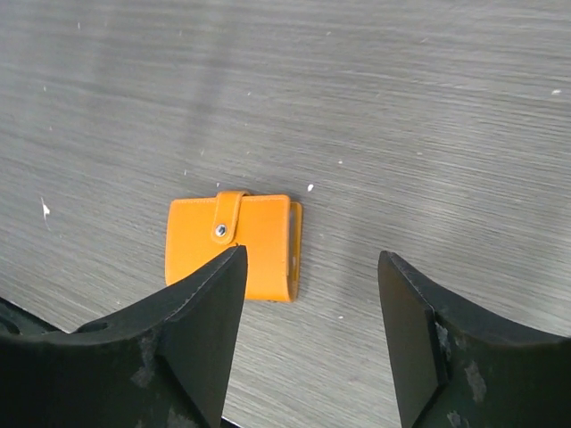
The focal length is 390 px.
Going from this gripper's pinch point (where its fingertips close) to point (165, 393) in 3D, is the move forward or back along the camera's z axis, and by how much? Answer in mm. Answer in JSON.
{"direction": "back", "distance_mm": 74}

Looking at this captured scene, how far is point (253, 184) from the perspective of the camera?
308mm

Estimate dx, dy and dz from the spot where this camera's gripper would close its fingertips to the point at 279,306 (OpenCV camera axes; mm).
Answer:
(-13, 52, 141)

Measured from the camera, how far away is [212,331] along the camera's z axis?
0.347 ft

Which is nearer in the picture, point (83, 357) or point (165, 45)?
point (83, 357)

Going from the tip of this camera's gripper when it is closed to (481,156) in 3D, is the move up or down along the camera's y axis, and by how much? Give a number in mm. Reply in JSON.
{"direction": "up", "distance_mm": 55}

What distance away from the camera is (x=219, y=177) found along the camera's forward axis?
0.322 metres

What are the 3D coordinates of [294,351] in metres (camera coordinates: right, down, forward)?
(0.007, 0.101, 0.282)

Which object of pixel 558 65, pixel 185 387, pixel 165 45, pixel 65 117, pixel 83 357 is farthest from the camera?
pixel 65 117

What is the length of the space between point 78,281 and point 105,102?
171 mm

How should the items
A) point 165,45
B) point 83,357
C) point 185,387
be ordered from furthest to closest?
point 165,45 > point 185,387 > point 83,357

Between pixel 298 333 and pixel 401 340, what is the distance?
0.186 m

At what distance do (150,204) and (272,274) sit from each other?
5.53 inches

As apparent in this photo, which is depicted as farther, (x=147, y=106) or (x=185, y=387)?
(x=147, y=106)

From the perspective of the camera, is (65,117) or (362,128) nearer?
(362,128)

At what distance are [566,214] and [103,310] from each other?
0.370 meters

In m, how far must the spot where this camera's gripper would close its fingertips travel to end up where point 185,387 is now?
0.074

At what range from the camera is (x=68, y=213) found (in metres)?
0.385

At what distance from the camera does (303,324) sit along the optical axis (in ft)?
0.923

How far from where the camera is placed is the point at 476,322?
75mm

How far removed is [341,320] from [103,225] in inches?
9.31

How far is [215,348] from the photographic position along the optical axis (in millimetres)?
109

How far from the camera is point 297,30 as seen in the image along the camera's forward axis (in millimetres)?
307

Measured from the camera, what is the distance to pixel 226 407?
0.300 m

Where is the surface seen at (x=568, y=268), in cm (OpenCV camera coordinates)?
(17.1, 3.3, 21.8)

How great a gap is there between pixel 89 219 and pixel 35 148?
11.0cm

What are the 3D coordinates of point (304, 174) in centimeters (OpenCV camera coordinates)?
(1.5, -3.0, 29.2)
